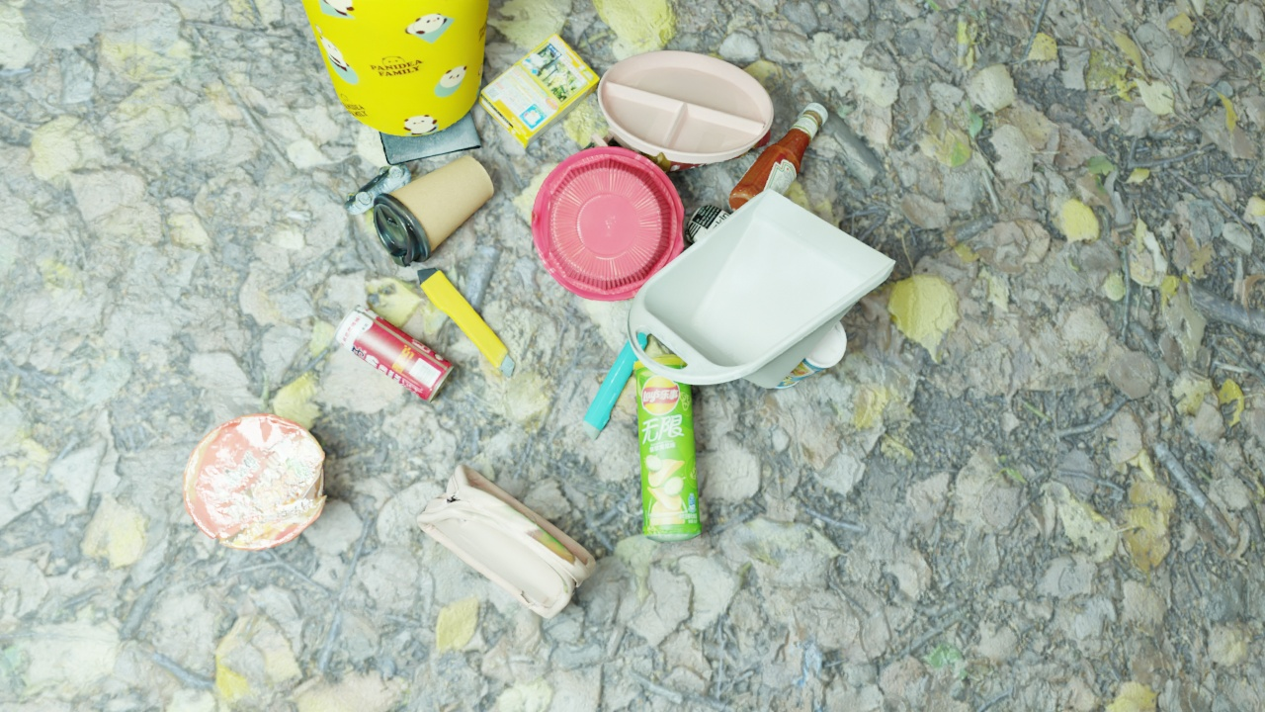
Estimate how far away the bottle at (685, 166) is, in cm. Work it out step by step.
Edges: (649, 158), (770, 138)
Actual size parallel to the image plane ≈ 16.4 cm
Apparent size = √((770 - 649)² + (158 - 138)²) = 123 px
Focal length ≈ 910 px
Depth = focal length × actual size / apparent size = 910 × 16.4 / 123 = 121.3 cm
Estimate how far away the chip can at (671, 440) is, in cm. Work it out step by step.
Edges: (662, 376), (671, 541)
Actual size parallel to the image plane ≈ 20.0 cm
Apparent size = √((671 - 662)² + (541 - 376)²) = 165 px
Depth = focal length × actual size / apparent size = 910 × 20.0 / 165 = 110.3 cm
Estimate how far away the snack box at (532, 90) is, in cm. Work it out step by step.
Edges: (499, 123), (579, 55)
Actual size parallel to the image plane ≈ 13.7 cm
Apparent size = √((579 - 499)² + (123 - 55)²) = 105 px
Depth = focal length × actual size / apparent size = 910 × 13.7 / 105 = 118.7 cm
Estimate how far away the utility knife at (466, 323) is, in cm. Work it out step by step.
Edges: (422, 269), (512, 374)
Actual size parallel to the image plane ≈ 16.7 cm
Apparent size = √((512 - 422)² + (374 - 269)²) = 138 px
Depth = focal length × actual size / apparent size = 910 × 16.7 / 138 = 110.1 cm
